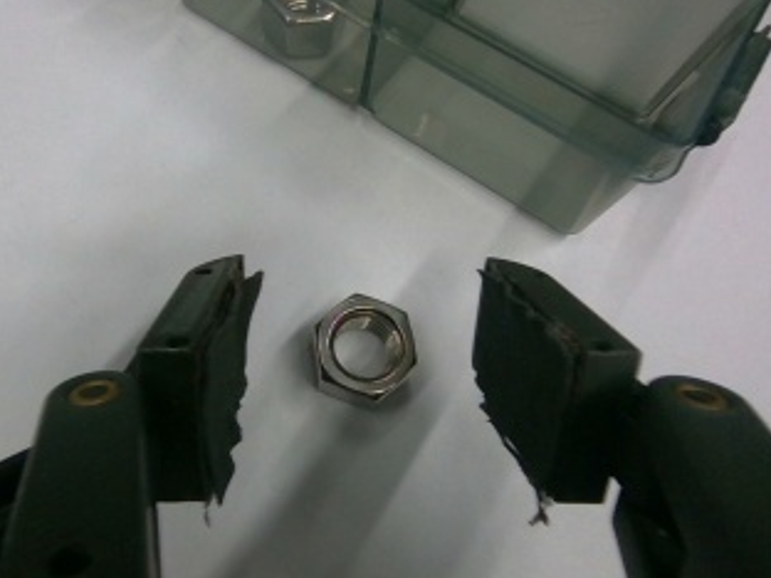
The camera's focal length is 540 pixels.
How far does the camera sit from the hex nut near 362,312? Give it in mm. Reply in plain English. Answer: Measured from the camera, the hex nut near 362,312 is 114 millimeters away.
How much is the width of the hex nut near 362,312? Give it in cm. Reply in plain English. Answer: From the image, the width of the hex nut near 362,312 is estimated at 2.0 centimeters.
